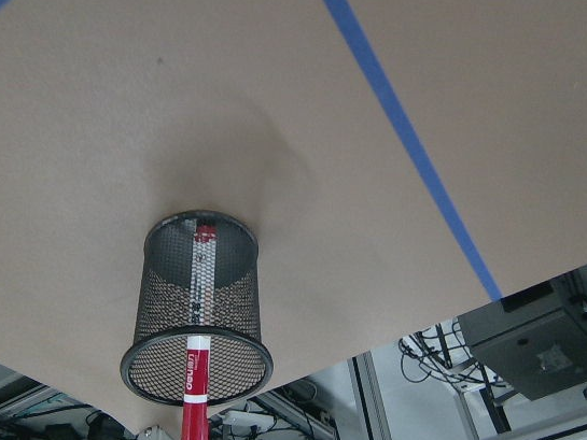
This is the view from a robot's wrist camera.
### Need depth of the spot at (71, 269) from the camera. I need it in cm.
36.5 centimeters

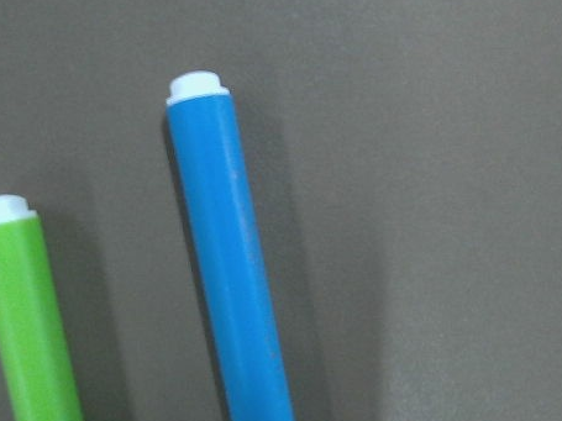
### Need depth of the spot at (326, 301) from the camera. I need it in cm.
15.0 centimeters

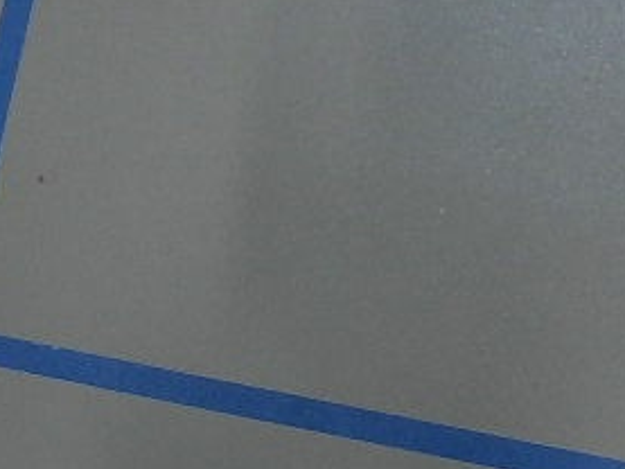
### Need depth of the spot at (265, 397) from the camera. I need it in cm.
33.0 centimeters

